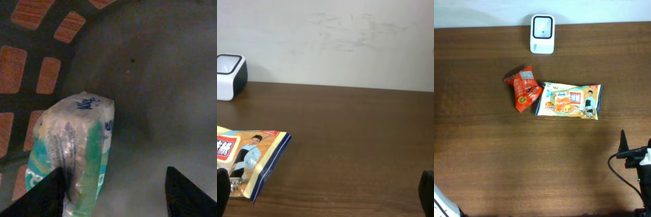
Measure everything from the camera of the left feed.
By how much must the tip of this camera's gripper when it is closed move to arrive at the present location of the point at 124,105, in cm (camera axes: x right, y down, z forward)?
(0.7, -3.6, 2.5)

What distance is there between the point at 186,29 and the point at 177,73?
0.077 ft

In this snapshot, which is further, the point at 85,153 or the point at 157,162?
the point at 157,162

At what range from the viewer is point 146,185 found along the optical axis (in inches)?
4.72

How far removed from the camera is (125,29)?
11.3 centimetres

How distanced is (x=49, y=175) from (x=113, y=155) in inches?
2.02

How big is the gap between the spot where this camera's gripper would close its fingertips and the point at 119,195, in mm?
41

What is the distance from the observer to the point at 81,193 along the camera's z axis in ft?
0.288

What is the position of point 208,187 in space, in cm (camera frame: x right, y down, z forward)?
(5.5, 4.3, 10.4)

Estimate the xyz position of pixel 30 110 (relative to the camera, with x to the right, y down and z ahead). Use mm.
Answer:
(-44, 1, 113)

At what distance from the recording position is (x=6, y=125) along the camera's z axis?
105 millimetres

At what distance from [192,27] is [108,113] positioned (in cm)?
6.2

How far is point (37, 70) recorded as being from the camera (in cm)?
10.7

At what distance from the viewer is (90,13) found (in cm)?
10.9

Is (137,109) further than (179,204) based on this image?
Yes

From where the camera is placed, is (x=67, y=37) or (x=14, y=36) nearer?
(x=14, y=36)

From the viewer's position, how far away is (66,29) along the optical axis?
108 millimetres

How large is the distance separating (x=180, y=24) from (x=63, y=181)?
99 mm

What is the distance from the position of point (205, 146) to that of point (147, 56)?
5.9cm

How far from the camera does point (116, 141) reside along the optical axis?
126 millimetres

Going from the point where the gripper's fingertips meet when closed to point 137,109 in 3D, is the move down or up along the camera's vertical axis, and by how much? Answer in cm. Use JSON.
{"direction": "up", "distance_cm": 3.3}

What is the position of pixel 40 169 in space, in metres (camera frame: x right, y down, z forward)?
(-0.031, 0.029, 0.092)

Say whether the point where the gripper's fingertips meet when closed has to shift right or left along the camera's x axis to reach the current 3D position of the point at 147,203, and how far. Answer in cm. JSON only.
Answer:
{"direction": "right", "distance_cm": 2.1}

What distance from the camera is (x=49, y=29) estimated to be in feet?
0.331

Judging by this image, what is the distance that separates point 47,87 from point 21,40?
3.1 cm
